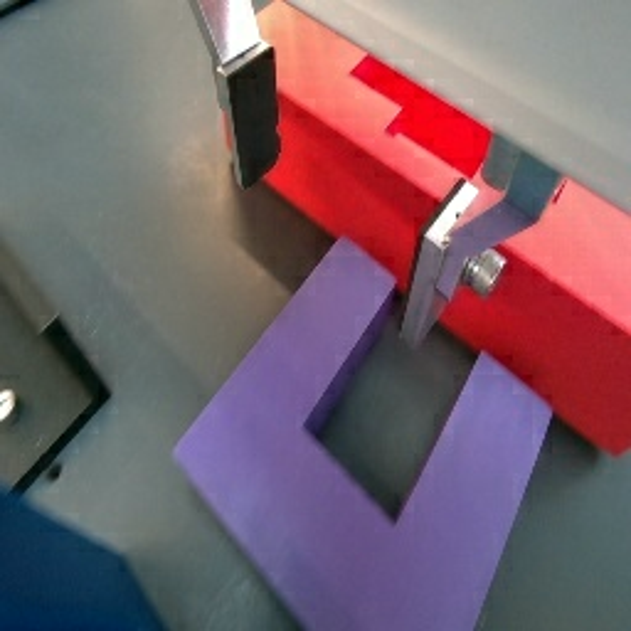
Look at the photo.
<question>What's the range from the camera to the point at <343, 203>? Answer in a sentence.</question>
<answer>From the lens, the point at <343, 203> is about 7.5 inches away.</answer>
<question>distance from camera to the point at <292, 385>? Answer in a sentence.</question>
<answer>The distance from the camera to the point at <292, 385> comes out to 5.7 inches.</answer>
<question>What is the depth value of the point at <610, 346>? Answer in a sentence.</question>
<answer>From where the picture was taken, the point at <610, 346> is about 5.4 inches away.</answer>
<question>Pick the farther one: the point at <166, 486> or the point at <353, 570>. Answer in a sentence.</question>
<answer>Of the point at <166, 486> and the point at <353, 570>, the more distant from the viewpoint is the point at <166, 486>.</answer>
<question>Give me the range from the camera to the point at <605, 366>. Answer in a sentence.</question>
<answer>The photo places the point at <605, 366> at a depth of 5.6 inches.</answer>
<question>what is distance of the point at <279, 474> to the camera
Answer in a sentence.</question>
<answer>The camera is separated from the point at <279, 474> by 5.1 inches.</answer>
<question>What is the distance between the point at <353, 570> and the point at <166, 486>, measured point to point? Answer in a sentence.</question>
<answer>The actual distance between the point at <353, 570> and the point at <166, 486> is close to 3.2 inches.</answer>
